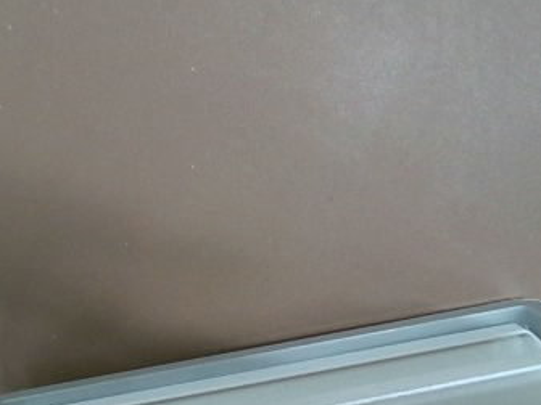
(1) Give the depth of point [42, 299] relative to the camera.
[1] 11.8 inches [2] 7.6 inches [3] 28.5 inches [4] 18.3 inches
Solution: [1] 11.8 inches
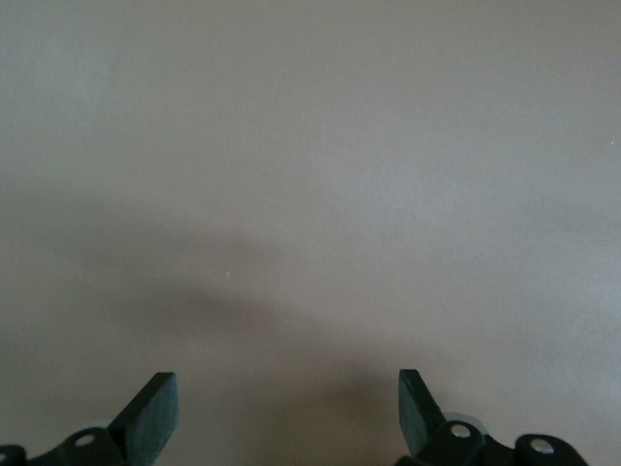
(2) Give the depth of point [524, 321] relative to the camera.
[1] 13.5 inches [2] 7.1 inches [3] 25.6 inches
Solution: [1] 13.5 inches
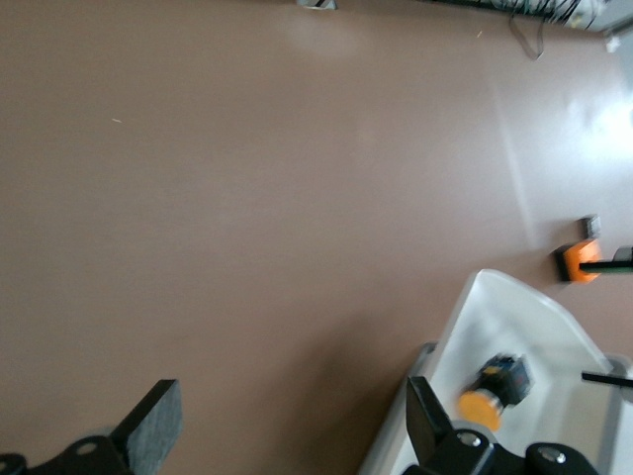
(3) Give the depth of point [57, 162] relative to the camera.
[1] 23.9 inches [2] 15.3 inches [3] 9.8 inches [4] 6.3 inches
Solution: [2] 15.3 inches
